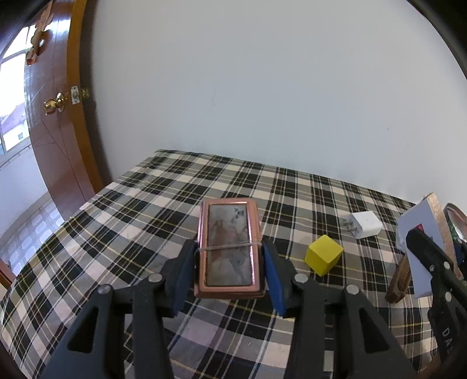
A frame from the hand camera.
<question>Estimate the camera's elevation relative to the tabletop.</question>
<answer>15.7 cm</answer>
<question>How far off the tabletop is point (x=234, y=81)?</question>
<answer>16.7 cm</answer>
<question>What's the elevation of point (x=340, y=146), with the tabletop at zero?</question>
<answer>6.9 cm</answer>
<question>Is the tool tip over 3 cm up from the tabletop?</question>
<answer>yes</answer>
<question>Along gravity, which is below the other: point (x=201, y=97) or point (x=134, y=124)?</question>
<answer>point (x=134, y=124)</answer>
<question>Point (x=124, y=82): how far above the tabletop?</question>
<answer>20.1 cm</answer>
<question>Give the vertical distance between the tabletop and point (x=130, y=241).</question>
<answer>0.0 cm</answer>
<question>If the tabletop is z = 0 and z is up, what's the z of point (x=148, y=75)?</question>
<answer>20.3 cm</answer>
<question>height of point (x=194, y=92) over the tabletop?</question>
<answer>14.4 cm</answer>
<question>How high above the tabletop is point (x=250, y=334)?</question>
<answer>0.0 cm</answer>
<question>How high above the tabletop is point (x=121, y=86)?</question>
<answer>19.4 cm</answer>
